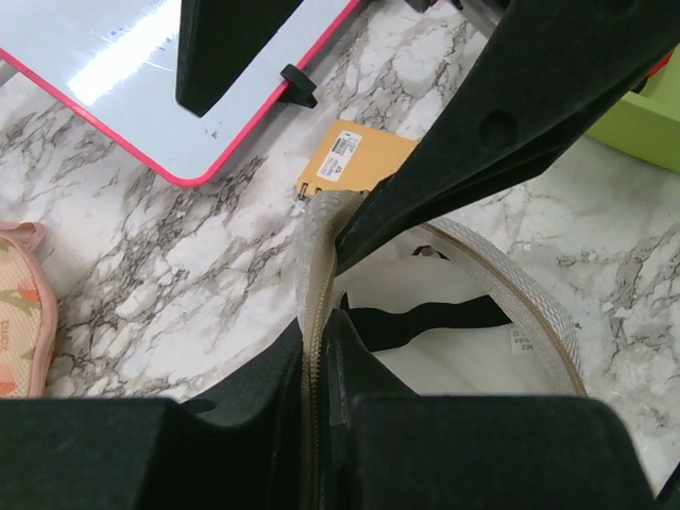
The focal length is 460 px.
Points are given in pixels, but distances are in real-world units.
1. Please give distance of the spot at (442,353) from the spot at (45,260). Reply in plain English.
Best guess: 36.3 cm.
2. How far are the spot at (219,261) and the spot at (489,236) from each other? Reply in plain English.
Estimated: 21.7 cm.
3. What distance separates the spot at (489,236) from the camera? Reply in plain English.
About 35.0 cm.
4. So which is further, the spot at (442,353) or the spot at (357,248)? Reply in plain English.
Farther: the spot at (442,353)
5. Quick sanity check: the spot at (219,261) more than 18 cm out from the camera?
yep
6. Could you check if the spot at (673,486) is closer to the camera than 10 cm?
nope
7. depth check: the spot at (619,409) vs the spot at (45,260), which is farther
Reply in plain English.
I think the spot at (45,260).
